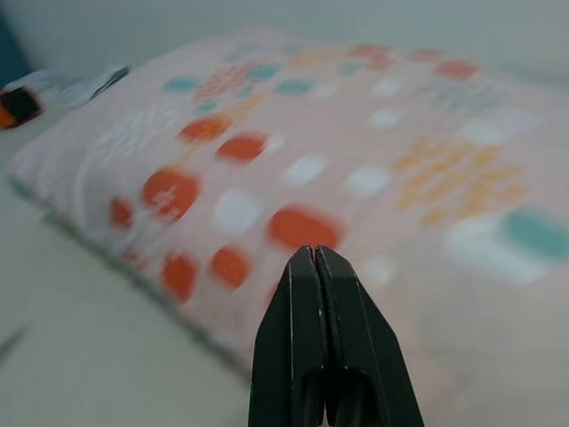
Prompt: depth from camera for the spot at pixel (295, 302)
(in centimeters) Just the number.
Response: 8.0

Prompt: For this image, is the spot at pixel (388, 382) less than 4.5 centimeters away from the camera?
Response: No.

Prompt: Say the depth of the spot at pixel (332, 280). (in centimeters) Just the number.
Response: 8.5

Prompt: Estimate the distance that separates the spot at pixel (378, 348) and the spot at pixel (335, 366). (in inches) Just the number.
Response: 0.4

